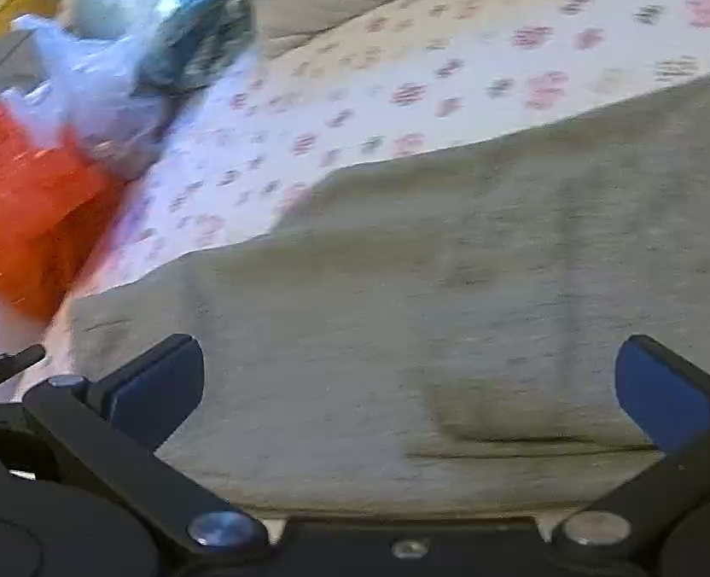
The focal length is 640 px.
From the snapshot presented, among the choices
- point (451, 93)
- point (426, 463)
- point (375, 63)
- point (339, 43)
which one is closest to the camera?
point (426, 463)

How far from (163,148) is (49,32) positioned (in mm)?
278

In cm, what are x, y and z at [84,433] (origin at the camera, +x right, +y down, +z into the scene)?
(-3.6, 2.0, 7.7)

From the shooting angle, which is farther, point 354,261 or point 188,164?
point 188,164

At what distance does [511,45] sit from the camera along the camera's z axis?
40.3 cm

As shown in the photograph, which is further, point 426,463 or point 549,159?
point 549,159

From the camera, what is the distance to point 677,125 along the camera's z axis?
0.798 feet

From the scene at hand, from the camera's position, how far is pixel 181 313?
42.6cm

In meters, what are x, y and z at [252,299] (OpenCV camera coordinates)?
(-0.065, 0.007, 0.397)

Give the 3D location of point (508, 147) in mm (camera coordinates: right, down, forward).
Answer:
(78, -72, 313)

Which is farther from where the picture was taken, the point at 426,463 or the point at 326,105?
the point at 326,105

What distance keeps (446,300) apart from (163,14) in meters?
0.763

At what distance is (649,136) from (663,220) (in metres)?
0.049

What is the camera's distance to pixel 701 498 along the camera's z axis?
0.063 m

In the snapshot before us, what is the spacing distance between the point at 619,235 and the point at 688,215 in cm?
3.1

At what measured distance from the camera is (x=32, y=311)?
0.759 m

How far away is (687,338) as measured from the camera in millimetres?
195

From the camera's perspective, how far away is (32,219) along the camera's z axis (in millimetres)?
670

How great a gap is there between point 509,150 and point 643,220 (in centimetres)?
9.6

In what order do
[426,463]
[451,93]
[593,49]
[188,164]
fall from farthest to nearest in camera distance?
[188,164] → [451,93] → [593,49] → [426,463]

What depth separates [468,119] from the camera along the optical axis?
1.274 feet

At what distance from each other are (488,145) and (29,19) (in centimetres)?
80.4

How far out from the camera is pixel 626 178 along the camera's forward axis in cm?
25.4
